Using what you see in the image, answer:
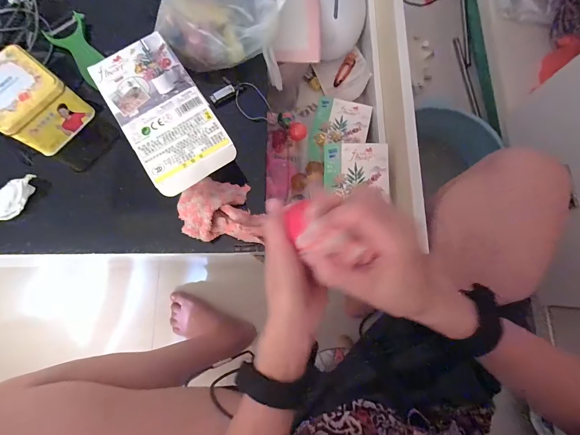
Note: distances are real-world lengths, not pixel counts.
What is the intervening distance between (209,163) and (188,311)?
43.3 centimetres

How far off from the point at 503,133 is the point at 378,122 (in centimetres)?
34.2

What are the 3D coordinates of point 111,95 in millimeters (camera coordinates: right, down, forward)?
(-216, -147, 356)

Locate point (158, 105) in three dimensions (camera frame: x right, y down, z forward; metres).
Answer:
(-0.157, -0.134, 0.352)

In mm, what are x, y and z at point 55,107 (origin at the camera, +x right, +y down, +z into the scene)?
(-292, -136, 367)

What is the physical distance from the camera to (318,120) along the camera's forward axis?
0.538m

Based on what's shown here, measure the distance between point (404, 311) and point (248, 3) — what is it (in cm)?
45.3

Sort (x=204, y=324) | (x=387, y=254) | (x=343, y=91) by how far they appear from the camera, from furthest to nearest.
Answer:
(x=204, y=324) → (x=343, y=91) → (x=387, y=254)

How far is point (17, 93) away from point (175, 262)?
0.441 m

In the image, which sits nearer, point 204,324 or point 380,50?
point 380,50

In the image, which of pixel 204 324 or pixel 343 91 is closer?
pixel 343 91

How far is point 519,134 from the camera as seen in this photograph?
60.8 cm

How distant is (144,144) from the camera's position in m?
0.341

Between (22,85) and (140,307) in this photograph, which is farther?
(140,307)

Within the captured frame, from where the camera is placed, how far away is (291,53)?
48.7 cm

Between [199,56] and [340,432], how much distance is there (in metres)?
0.515

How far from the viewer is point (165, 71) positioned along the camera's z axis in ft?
1.188

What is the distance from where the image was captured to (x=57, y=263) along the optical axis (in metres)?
0.794

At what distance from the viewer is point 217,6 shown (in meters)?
0.420

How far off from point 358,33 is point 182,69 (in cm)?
37.5

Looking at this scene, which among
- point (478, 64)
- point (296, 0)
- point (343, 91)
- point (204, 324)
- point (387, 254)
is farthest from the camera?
point (478, 64)

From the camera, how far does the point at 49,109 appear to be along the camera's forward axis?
364 mm

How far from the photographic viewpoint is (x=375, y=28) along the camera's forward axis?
54.2 cm
